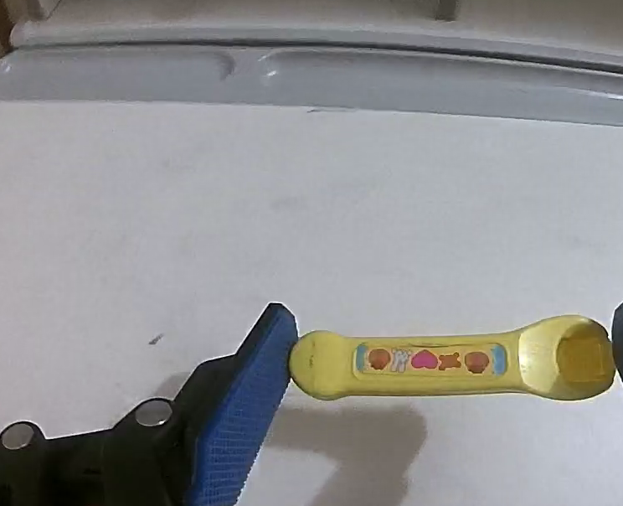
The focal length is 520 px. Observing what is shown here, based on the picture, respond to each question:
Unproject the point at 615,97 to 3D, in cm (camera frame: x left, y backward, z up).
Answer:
(-17.9, -25.7, 9.1)

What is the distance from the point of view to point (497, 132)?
0.813ft

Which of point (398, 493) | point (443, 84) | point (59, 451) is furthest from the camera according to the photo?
point (443, 84)

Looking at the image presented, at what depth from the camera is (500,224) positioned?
8.76 inches

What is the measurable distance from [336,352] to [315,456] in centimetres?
9.3

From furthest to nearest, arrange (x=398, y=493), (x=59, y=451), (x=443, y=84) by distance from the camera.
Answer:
(x=443, y=84) > (x=398, y=493) > (x=59, y=451)

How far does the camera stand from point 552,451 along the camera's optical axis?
0.17 m

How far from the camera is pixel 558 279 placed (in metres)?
0.21

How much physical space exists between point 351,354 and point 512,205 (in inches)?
5.86

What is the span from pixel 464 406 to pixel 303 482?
0.226ft

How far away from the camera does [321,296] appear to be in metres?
0.21

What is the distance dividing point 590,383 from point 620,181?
0.577 ft

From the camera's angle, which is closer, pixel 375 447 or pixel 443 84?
pixel 375 447

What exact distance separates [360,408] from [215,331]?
0.216 ft

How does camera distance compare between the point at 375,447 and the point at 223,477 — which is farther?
the point at 375,447

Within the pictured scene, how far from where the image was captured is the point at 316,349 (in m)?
0.11

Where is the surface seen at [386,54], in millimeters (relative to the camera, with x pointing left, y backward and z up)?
(-41, -280, 114)

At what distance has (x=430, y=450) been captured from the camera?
0.599 feet

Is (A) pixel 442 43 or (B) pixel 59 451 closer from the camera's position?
(B) pixel 59 451

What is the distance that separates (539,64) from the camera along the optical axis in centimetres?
27.0

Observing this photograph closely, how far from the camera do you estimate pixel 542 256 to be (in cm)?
21.3

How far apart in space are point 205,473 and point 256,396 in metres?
0.02

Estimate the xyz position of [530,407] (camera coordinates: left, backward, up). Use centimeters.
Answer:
(-8.2, -18.2, -6.3)
